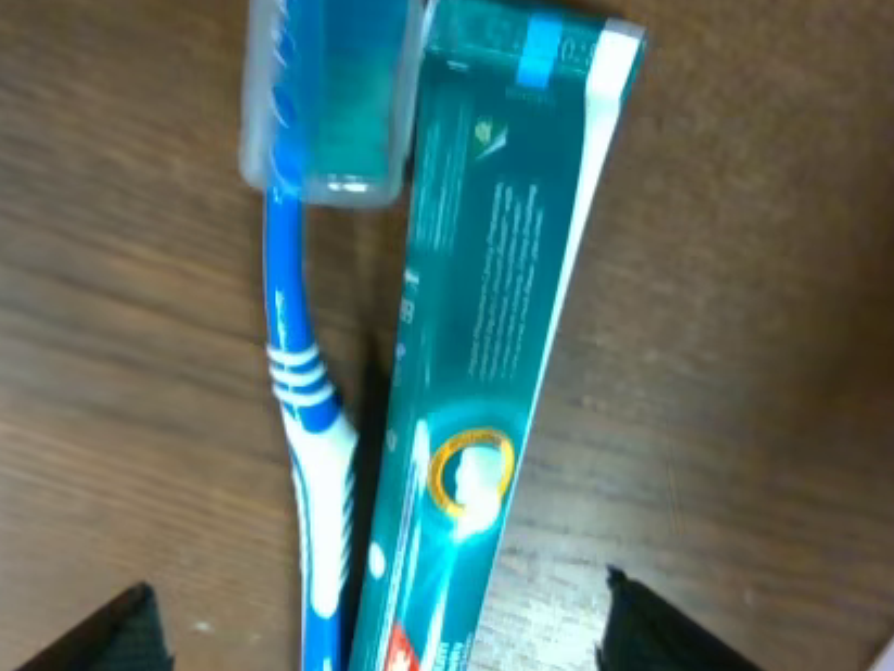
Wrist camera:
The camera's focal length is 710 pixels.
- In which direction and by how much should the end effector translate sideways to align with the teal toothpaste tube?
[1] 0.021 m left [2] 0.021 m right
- 2
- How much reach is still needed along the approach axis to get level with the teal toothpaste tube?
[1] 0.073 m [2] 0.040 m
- 2
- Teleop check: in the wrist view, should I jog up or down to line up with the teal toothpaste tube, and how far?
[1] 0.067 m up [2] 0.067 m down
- 1
